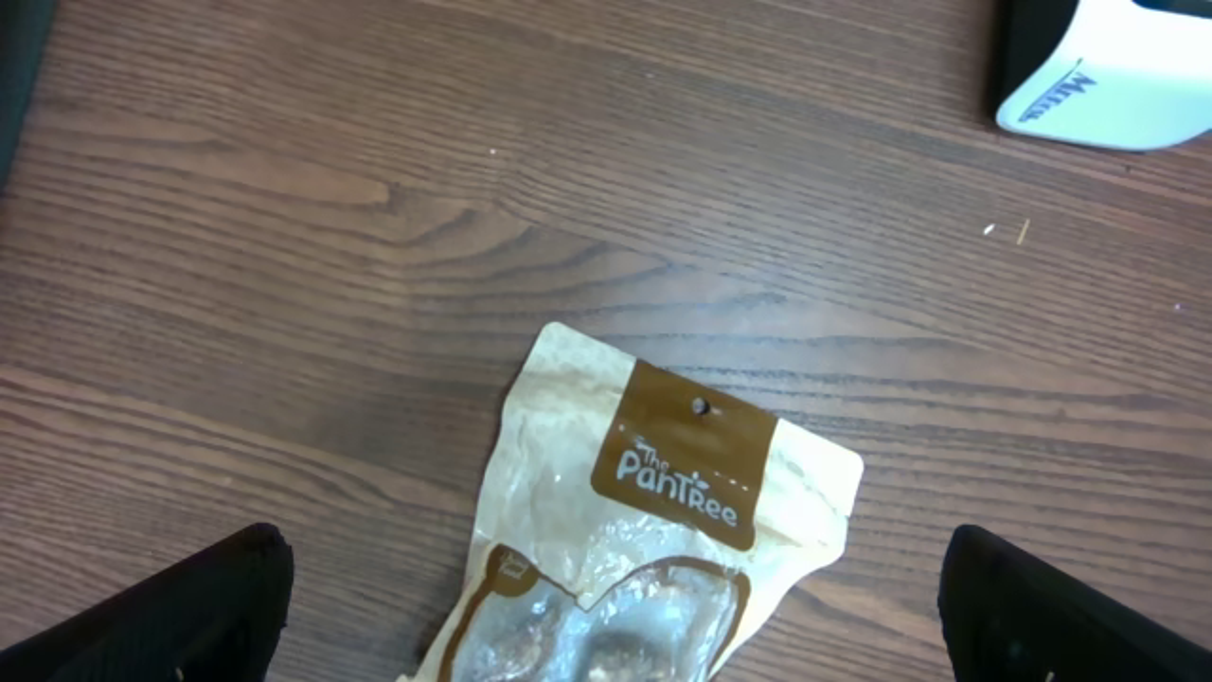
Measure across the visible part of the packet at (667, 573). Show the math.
Actual size ~ 13.8 cm
Edge pixels: (479, 502), (771, 613)
Apparent size = sqrt((771 - 479)**2 + (613 - 502)**2) = 312 px
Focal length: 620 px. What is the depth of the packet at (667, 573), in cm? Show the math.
Depth = focal length * actual size / apparent size = 620 * 13.8 / 312 = 27.4 cm
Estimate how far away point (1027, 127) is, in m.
0.284
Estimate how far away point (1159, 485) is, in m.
0.285
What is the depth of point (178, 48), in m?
0.286
